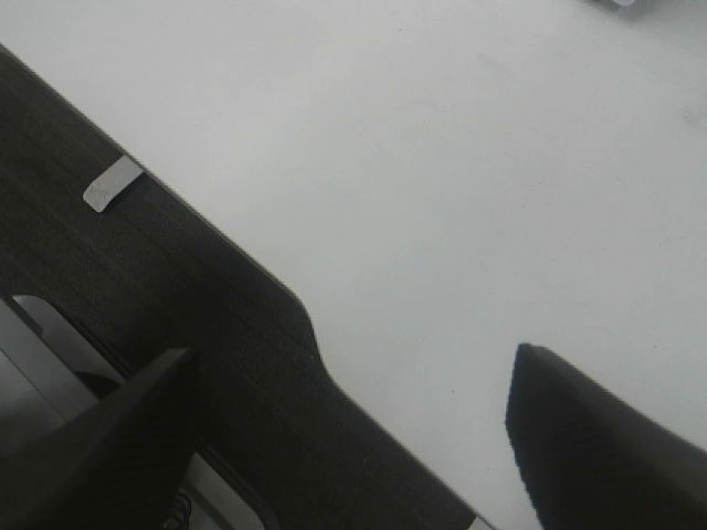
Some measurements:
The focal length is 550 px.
The estimated depth of the point at [665, 231] from the camera is 359 mm.
Between the point at [43, 417] and the point at [661, 412], the one that comes first in depth is the point at [661, 412].
Seen from the camera, the point at [214, 466] lies at a depth of 746 mm.
